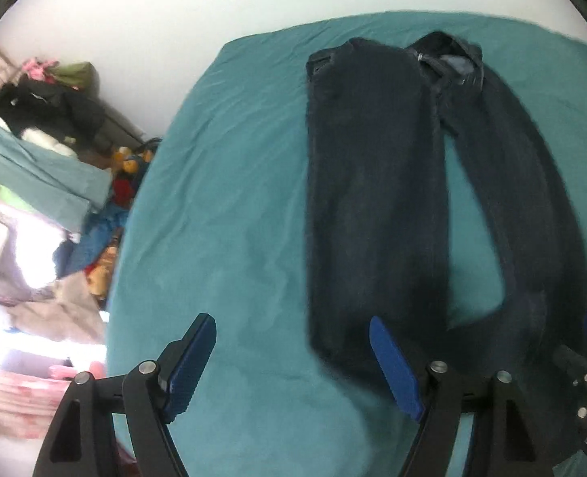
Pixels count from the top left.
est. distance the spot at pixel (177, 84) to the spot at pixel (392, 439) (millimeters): 1503
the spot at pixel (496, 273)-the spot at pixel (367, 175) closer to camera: spot at pixel (496, 273)
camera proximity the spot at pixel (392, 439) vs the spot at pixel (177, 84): spot at pixel (392, 439)
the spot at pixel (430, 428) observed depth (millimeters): 44
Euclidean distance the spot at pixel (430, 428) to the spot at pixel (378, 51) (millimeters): 541
